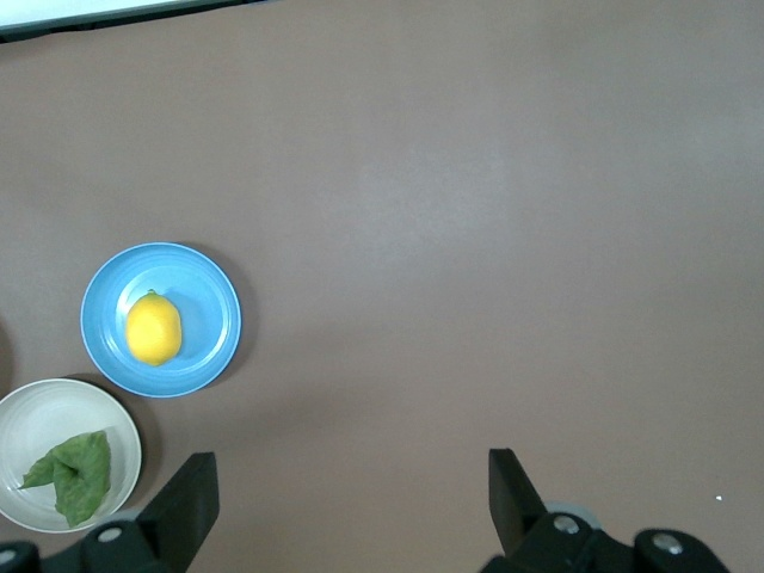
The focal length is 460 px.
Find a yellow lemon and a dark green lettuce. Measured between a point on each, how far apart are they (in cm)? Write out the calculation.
Yellow lemon: at (153, 330), depth ≈ 54.7 cm
Dark green lettuce: at (73, 475), depth ≈ 58.8 cm
Gap in the image plane ≈ 22.8 cm
Depth gap = 58.8 - 54.7 = 4.1 cm
Straight-line distance = √(gap in the image plane² + depth gap²) = √(22.8² + 4.1²) = 23.2 cm
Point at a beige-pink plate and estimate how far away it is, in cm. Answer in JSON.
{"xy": [37, 417], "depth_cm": 59.7}
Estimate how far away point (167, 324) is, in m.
0.557
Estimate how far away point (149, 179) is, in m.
0.601
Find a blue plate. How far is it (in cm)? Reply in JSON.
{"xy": [216, 287], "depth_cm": 60.2}
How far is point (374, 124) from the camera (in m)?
0.616
